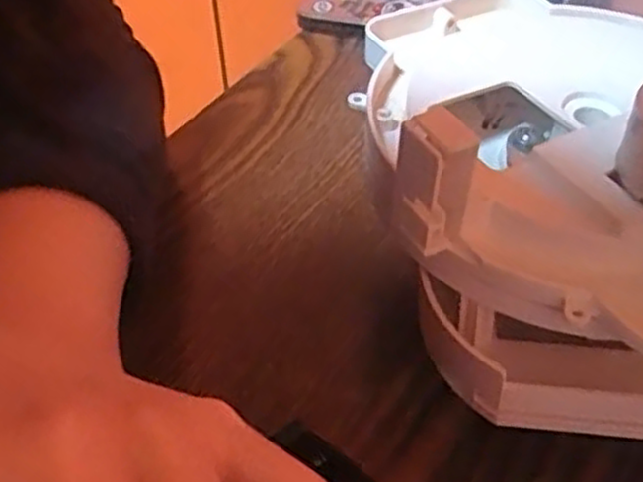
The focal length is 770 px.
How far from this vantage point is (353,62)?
0.410 metres

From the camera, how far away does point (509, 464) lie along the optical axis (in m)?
0.219

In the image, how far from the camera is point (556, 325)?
0.198 meters

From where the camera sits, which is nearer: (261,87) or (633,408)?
(633,408)

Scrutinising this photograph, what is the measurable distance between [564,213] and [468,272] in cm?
2.9

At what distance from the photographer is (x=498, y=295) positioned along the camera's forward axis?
0.666 ft

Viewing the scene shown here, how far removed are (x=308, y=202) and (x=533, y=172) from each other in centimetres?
12.8

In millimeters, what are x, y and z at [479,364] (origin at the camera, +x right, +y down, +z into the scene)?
(42, 33, 200)

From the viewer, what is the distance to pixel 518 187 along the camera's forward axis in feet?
0.664

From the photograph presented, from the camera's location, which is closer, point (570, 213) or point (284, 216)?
point (570, 213)

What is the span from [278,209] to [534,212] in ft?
0.461

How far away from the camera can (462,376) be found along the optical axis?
209 millimetres

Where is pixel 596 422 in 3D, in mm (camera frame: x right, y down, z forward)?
(71, 47, 195)

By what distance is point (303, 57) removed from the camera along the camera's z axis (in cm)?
41.9

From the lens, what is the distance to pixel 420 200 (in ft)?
0.636

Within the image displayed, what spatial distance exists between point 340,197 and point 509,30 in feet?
0.303

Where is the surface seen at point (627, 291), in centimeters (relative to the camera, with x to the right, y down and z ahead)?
(8.0, 1.3, 19.7)

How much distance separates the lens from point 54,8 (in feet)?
0.987

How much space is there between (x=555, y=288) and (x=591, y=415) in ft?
0.113

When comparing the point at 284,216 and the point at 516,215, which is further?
the point at 284,216

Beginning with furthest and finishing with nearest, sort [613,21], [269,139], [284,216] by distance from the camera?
[269,139] > [284,216] > [613,21]

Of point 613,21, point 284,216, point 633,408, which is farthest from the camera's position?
point 284,216

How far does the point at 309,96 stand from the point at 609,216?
21.7 centimetres
